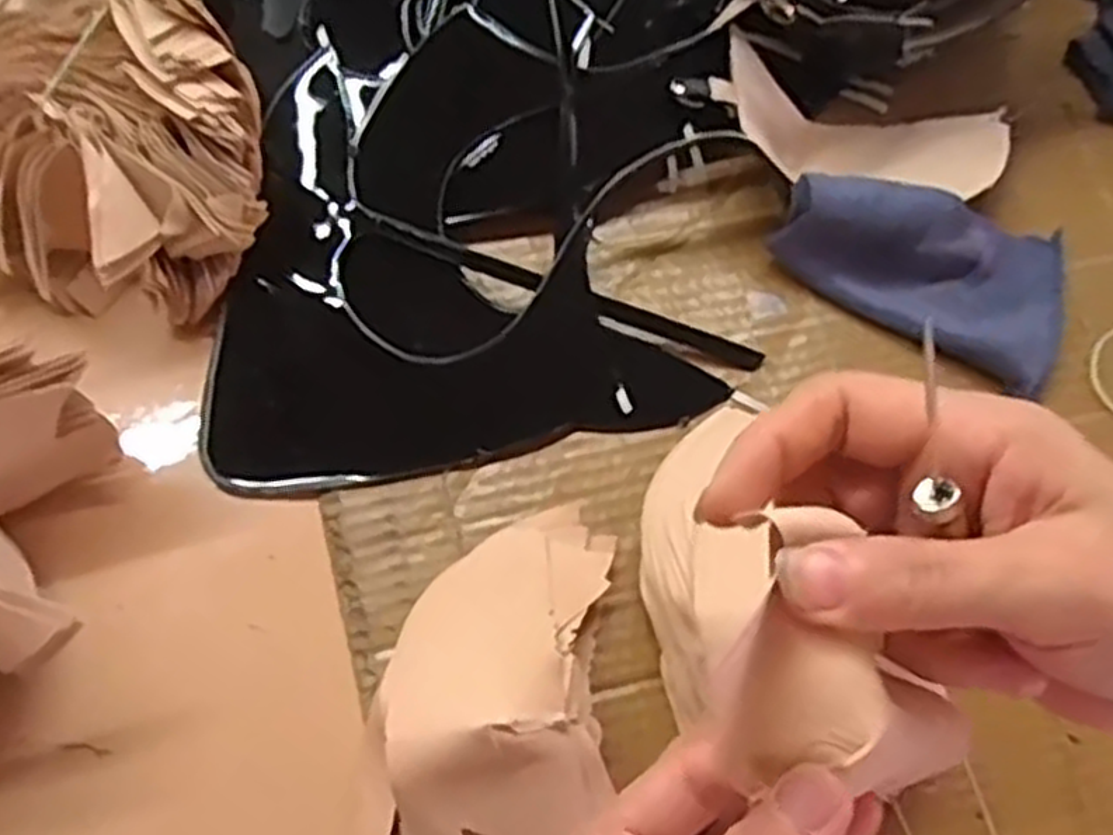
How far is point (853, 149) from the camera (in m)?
0.457
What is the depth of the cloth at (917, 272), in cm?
46.9
